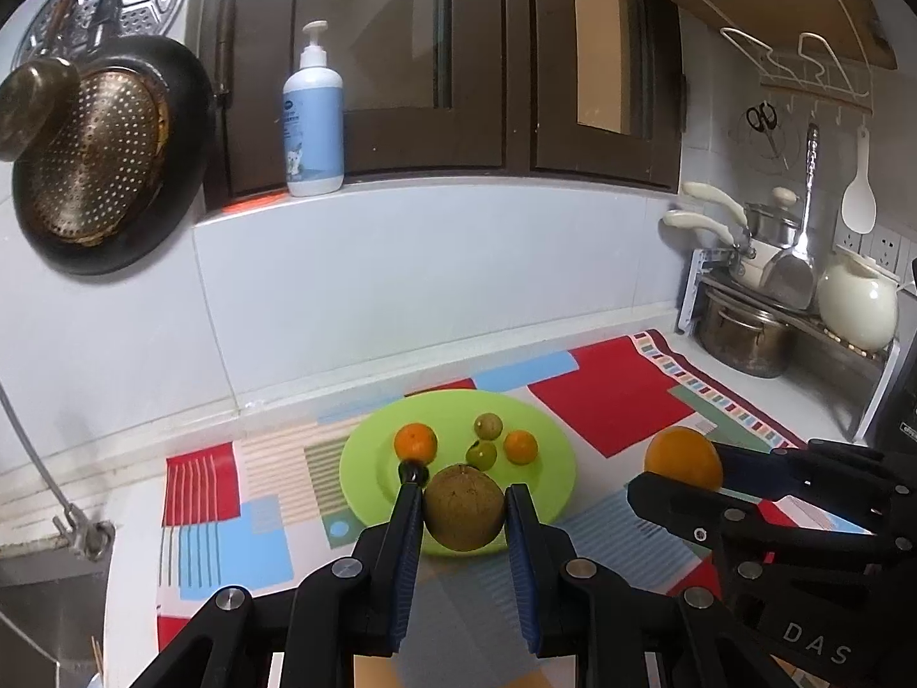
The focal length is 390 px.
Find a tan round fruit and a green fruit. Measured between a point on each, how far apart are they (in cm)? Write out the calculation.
Tan round fruit: pixel (462, 496), depth: about 11.1 cm
Green fruit: pixel (480, 456), depth: about 35.5 cm
Offset in the image plane: about 3.1 cm
Depth offset = 35.5 - 11.1 = 24.4 cm
Total distance = sqrt(offset in the image plane^2 + depth offset^2) = sqrt(3.1^2 + 24.4^2) = 24.6 cm
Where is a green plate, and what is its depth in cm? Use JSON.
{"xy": [370, 481], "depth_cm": 34.2}
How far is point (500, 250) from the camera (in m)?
0.44
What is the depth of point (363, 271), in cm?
37.9
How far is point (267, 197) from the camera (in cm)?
32.8
